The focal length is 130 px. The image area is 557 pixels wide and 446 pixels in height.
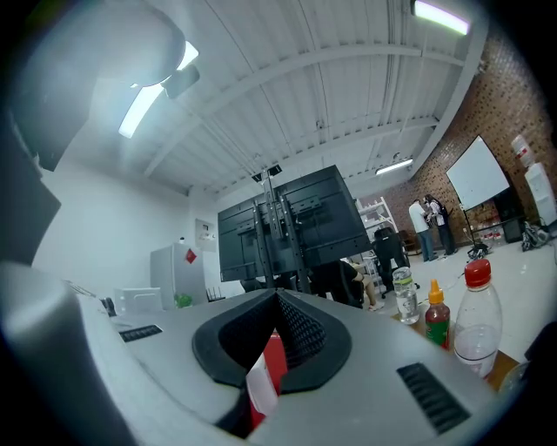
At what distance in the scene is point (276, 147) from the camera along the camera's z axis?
2259 mm

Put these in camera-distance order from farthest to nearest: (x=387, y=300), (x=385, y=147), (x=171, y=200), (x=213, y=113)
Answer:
(x=385, y=147) → (x=171, y=200) → (x=387, y=300) → (x=213, y=113)

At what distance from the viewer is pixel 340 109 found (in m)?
1.65

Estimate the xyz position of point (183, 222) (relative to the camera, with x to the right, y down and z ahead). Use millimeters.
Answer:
(-1824, 7, 2208)

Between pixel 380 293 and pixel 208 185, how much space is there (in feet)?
14.19

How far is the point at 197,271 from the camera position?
160.5cm

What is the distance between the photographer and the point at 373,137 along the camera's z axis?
204.8 cm

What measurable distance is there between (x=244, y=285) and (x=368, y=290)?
92.21 inches

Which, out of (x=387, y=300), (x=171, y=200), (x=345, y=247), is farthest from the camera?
(x=171, y=200)

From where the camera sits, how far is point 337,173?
1.00 m

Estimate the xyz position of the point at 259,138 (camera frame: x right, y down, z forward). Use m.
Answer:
(-0.314, -1.410, 1.983)

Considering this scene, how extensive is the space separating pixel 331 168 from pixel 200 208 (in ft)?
8.43

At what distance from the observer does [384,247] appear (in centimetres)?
188.3

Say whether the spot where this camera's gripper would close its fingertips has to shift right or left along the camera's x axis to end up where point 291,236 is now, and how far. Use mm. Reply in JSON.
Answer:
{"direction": "right", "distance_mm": 87}

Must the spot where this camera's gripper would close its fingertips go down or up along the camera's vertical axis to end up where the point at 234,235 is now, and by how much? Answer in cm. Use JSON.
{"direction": "down", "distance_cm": 7.1}

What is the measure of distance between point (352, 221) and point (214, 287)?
7.967ft

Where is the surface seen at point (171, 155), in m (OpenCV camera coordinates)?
(-1.831, -1.137, 1.737)

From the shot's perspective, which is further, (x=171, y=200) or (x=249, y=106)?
(x=171, y=200)

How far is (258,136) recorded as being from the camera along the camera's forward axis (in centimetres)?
194.8

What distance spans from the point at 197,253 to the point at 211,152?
5.550ft

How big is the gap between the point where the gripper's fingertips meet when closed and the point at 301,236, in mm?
855

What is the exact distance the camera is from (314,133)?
2.09m

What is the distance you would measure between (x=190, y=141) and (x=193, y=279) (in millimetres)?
2055

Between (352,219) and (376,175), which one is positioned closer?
(352,219)

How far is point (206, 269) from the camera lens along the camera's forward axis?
214.6cm

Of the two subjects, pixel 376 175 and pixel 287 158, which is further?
pixel 376 175

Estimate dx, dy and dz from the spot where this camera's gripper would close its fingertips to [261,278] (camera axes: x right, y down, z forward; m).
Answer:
(-0.240, 0.762, 1.715)
